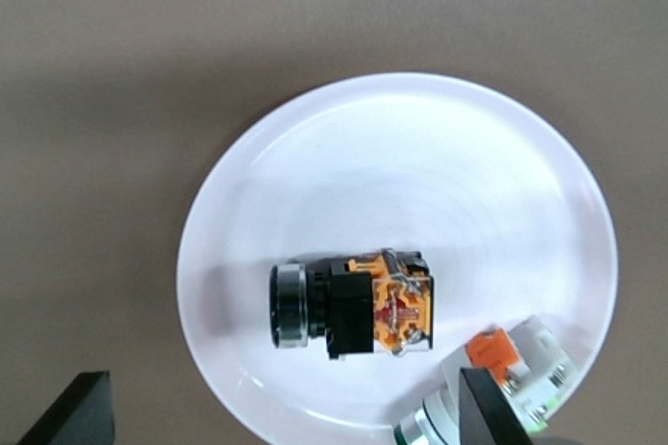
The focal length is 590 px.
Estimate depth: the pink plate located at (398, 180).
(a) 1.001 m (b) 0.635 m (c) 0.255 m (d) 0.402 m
(c)
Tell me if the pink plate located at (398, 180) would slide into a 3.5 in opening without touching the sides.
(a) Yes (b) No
(b)
